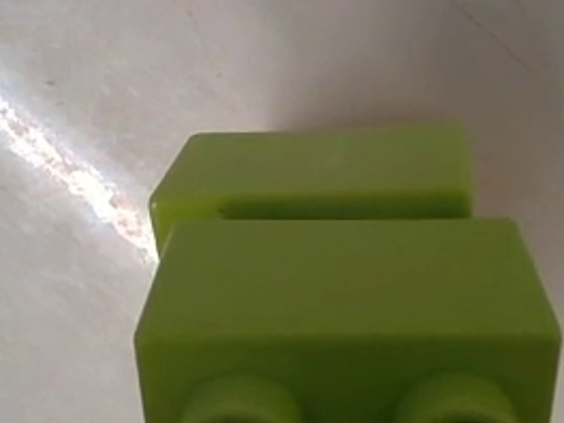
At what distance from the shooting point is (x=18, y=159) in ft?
0.49

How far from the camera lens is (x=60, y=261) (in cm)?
15.7

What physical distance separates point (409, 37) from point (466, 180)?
5.0 cm

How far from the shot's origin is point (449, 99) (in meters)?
0.14

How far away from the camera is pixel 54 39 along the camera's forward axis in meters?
0.14

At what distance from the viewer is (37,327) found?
6.43 inches

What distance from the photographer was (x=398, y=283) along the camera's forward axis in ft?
0.23

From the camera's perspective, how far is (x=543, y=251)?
14.3 centimetres

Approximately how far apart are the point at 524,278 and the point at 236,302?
2.5cm

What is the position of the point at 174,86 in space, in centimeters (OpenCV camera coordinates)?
(-1.8, -2.1, 14.1)

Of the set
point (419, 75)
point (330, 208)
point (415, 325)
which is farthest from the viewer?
point (419, 75)

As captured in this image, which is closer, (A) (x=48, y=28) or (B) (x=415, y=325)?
(B) (x=415, y=325)

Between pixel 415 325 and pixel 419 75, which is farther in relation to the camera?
pixel 419 75

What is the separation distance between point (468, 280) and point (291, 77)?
0.07 m

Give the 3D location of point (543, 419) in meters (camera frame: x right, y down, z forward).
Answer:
(0.021, 0.017, 0.067)

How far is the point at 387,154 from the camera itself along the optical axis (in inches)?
3.77

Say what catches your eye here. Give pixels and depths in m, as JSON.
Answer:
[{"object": "carrot", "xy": [347, 392], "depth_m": 0.067}]

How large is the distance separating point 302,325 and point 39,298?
10.6cm
